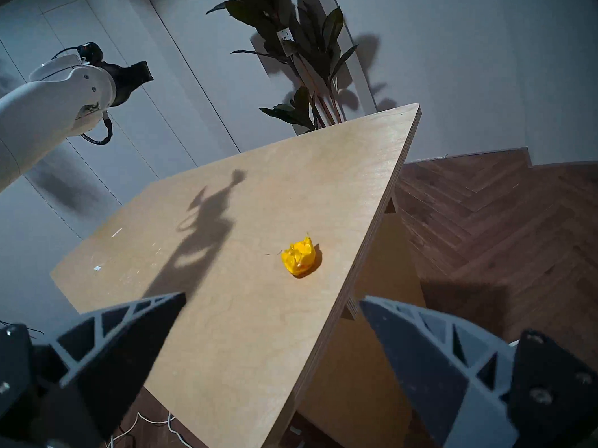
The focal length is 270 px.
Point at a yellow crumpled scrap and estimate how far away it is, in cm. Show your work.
Location: (301, 257)
Edges: (284, 266), (315, 249)
Size in the image = √((315 − 284)² + (266 − 249)²) = 35 px
Actual size ≈ 3.6 cm
Distance from the camera = focal length × actual size ÷ size in the image = 270 × 3.6 ÷ 35 = 27.8 cm
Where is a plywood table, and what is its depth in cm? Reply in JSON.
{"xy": [228, 351], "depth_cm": 25.2}
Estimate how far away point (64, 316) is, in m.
1.788
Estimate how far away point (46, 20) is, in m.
1.628
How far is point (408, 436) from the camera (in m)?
0.659
